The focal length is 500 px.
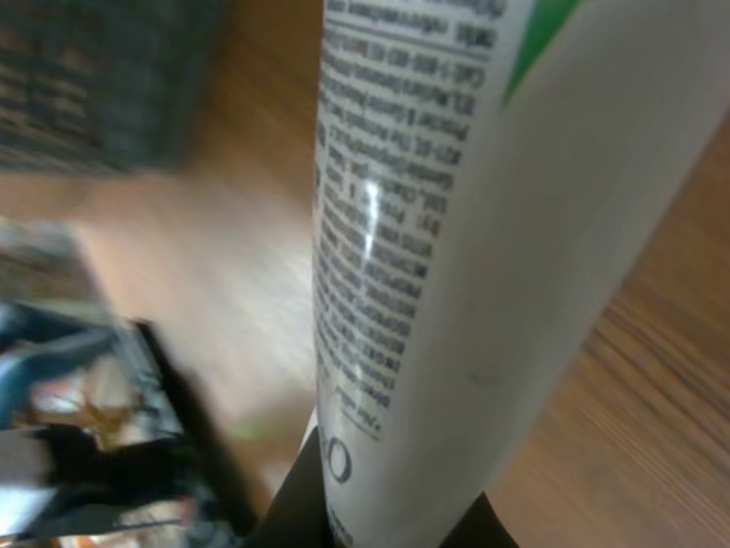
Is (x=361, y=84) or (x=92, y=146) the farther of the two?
(x=92, y=146)

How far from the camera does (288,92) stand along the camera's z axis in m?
0.438

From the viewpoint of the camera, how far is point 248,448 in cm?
46.8

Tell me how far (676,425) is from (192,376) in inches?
18.09

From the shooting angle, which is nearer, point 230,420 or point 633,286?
point 633,286

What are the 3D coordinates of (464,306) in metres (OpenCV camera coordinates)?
(0.012, 0.004, 0.061)

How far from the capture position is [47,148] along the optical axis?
48.2 cm

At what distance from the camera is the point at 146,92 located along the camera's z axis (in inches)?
20.19

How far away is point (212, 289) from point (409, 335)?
19.02 inches

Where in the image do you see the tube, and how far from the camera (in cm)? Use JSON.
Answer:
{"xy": [470, 229], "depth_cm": 5.8}

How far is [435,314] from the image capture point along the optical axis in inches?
2.41

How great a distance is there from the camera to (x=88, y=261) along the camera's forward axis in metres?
0.763

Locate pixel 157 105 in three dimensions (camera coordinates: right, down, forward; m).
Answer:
(-0.221, -0.179, 0.528)

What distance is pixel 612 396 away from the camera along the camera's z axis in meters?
0.252

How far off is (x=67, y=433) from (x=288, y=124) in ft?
1.038

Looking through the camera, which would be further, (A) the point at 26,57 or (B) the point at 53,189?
(B) the point at 53,189

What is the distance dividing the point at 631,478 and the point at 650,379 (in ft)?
0.169

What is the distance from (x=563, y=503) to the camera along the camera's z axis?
26.8 cm
